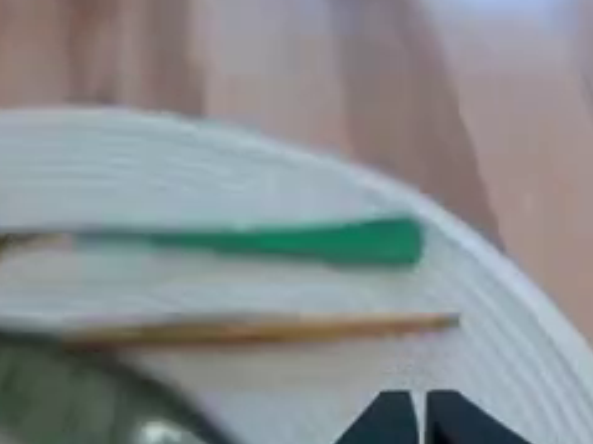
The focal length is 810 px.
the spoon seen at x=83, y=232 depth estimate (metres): 0.287
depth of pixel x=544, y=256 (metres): 0.278
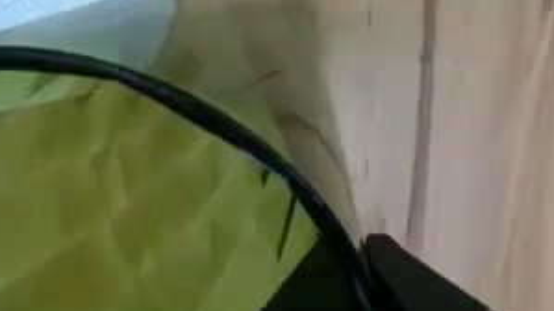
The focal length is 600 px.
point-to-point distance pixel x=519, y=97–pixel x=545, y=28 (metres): 0.026
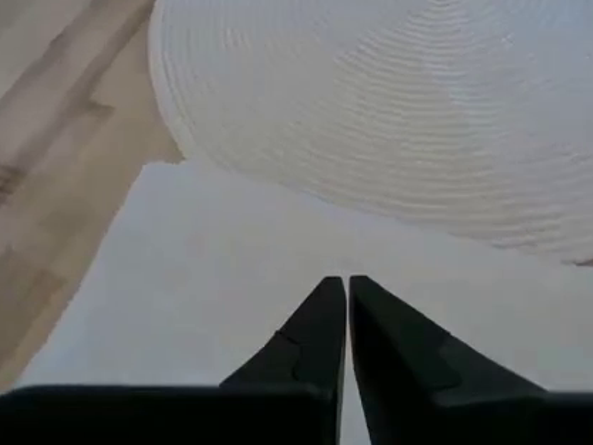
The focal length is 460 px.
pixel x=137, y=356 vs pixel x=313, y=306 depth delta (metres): 0.111
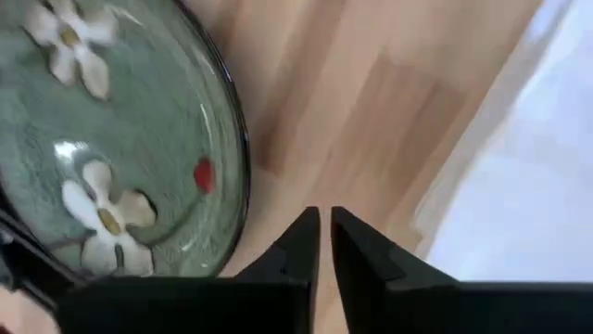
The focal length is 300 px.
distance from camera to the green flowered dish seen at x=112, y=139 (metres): 0.197
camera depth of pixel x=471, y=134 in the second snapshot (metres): 0.227
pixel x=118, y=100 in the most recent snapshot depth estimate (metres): 0.185
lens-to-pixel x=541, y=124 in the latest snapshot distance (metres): 0.120
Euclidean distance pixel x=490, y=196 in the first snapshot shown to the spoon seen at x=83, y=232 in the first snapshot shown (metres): 0.148
